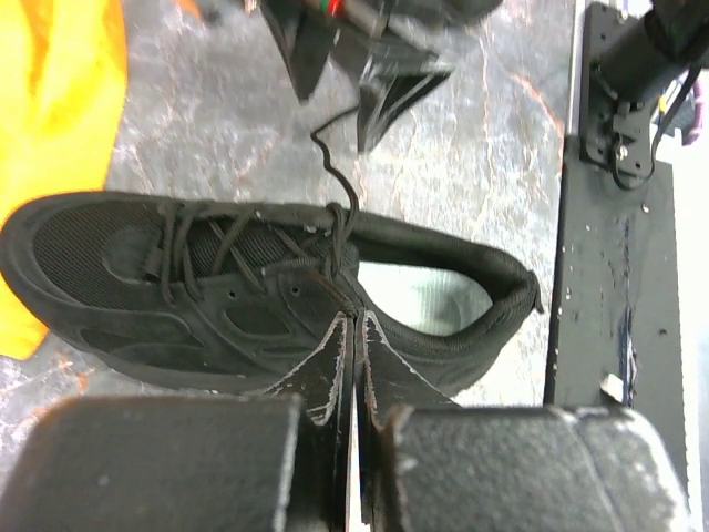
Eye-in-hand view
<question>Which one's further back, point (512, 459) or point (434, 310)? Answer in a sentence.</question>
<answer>Between point (512, 459) and point (434, 310), the one lying at greater depth is point (434, 310).</answer>
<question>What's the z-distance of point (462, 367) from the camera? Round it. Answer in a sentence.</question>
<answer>The z-distance from the camera to point (462, 367) is 22cm.</answer>
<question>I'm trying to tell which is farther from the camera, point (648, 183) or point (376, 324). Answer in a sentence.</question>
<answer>Ranking point (648, 183) and point (376, 324) by depth, the farther comes out as point (648, 183).</answer>
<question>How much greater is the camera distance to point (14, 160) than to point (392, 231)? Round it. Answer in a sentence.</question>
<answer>The depth gap between point (392, 231) and the farther point (14, 160) is 4cm.</answer>
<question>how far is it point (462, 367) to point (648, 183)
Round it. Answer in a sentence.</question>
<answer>Between point (462, 367) and point (648, 183), the distance is 31cm.</answer>
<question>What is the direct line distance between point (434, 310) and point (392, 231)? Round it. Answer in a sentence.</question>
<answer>The distance of point (434, 310) from point (392, 231) is about 6cm.</answer>
